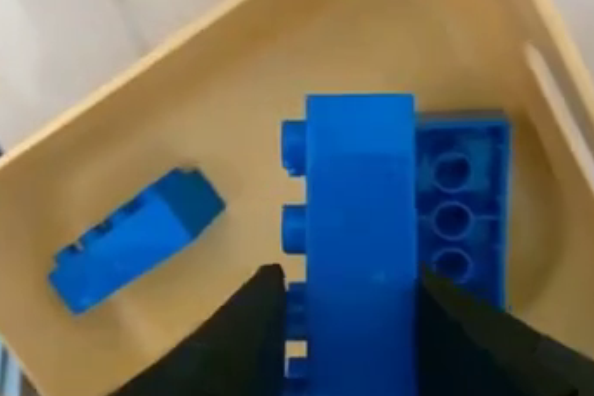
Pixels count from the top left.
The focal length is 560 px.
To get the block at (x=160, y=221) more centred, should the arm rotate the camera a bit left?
yes
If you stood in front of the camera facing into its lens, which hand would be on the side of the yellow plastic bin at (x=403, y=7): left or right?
left
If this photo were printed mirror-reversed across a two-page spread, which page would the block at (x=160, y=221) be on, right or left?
right
